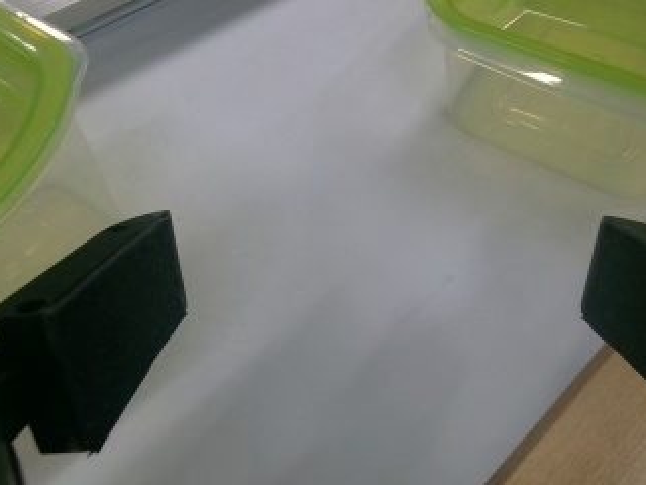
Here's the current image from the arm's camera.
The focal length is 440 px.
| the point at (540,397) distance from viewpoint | 4.7 inches. |
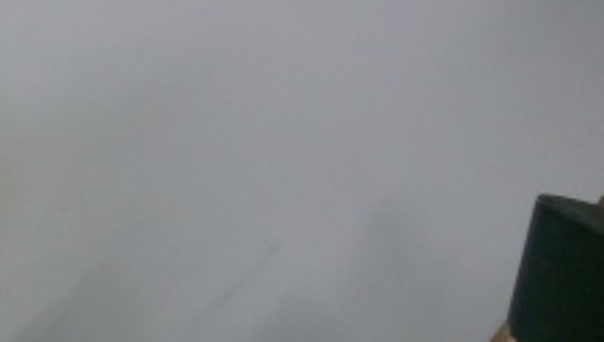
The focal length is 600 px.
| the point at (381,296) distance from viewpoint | 5.2 inches. |
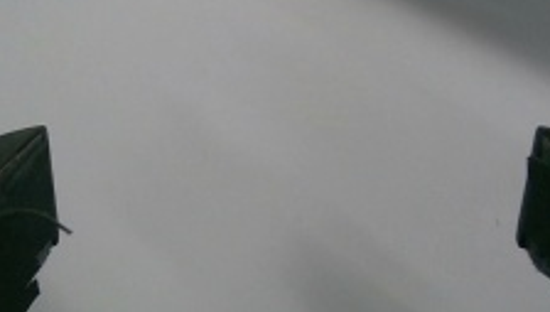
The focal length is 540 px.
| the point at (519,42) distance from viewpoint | 7.7 inches. |
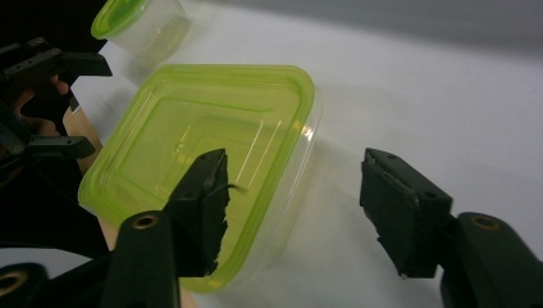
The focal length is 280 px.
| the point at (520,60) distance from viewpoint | 5.4 inches. |
